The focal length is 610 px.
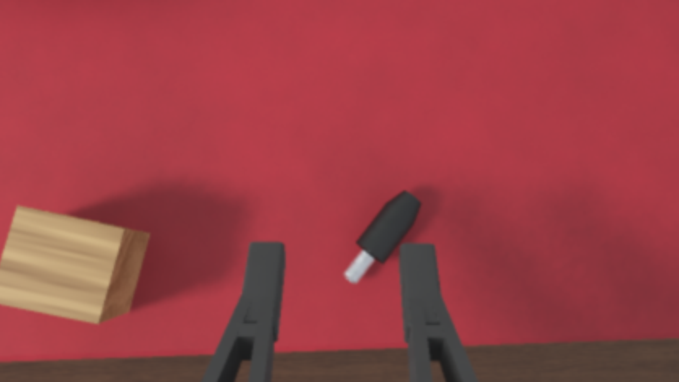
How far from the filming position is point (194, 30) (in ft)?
0.675

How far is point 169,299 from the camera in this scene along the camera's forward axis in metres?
0.196

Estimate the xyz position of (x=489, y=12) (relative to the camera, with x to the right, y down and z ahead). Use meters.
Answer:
(0.054, -0.065, 0.217)

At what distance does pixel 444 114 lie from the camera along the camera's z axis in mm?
212

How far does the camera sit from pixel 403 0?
21.4 cm

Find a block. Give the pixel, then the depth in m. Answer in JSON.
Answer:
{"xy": [69, 265], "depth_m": 0.162}

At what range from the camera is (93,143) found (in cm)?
19.9

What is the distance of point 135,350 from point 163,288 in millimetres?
21

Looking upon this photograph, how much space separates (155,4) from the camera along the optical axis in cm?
20.5

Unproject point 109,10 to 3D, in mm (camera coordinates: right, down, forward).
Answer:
(-76, -60, 204)

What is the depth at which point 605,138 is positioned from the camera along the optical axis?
0.711 feet

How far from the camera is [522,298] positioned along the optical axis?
0.208 m

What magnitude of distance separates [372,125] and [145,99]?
0.076 metres

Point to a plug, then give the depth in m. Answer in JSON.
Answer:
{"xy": [384, 233], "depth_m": 0.193}
